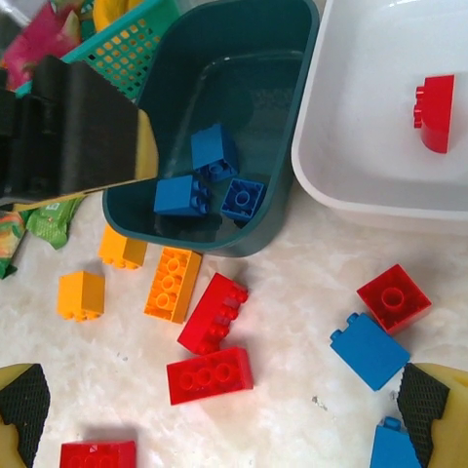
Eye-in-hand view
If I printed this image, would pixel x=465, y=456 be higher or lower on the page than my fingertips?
lower
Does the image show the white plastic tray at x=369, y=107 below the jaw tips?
no
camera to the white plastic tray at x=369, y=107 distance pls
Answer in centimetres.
33.0 cm
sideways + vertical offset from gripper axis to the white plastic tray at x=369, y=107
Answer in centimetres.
right 12.7 cm and up 3.1 cm
